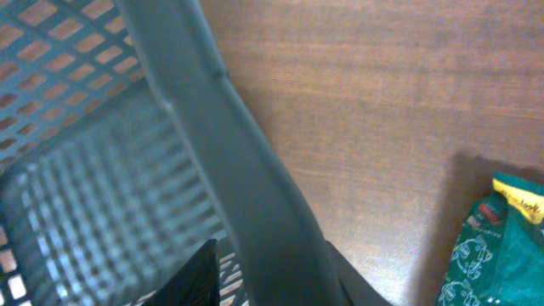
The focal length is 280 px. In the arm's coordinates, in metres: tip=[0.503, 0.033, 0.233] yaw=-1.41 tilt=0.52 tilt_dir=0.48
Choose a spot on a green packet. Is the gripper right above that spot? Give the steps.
Green packet: at (494, 276)
Where the gripper would land: (306, 194)
Offset right in the picture ≈ 0.165 m
Offset up in the picture ≈ -0.062 m
Picture right, in the arm's axes = (cos(yaw), sin(yaw)) = (cos(-1.41), sin(-1.41)) = (0.160, -0.987)
Picture up, in the arm's axes = (-sin(yaw), cos(yaw)) = (0.987, 0.160)
Move = offset right · picture right + offset up · picture up = 0.165 · (0.160, -0.987) + (-0.062) · (0.987, 0.160) = (-0.035, -0.173) m
Target = tip + move = (0.503, 0.033) + (-0.035, -0.173) = (0.468, -0.140) m
Length of the move = √((-0.035)² + (-0.173)²) = 0.177 m
Lined up (within 0.02 m)? 0.177 ≥ 0.02, so no
